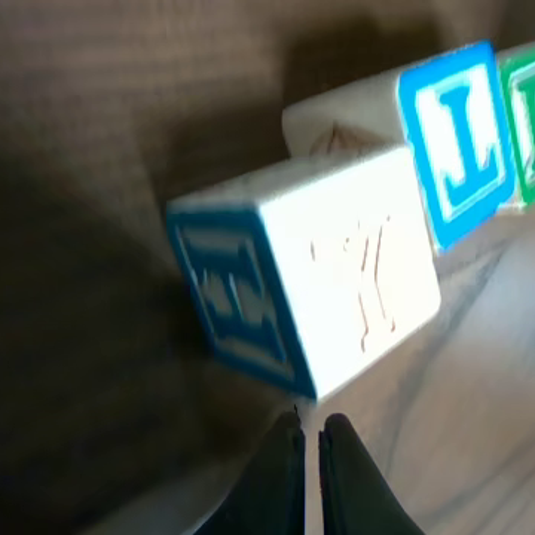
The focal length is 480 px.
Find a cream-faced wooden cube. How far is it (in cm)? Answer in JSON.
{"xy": [300, 242], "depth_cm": 6.3}
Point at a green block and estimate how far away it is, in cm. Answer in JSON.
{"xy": [532, 64], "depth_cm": 9.9}
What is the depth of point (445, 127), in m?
0.08
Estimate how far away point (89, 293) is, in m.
0.07
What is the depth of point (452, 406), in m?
0.14
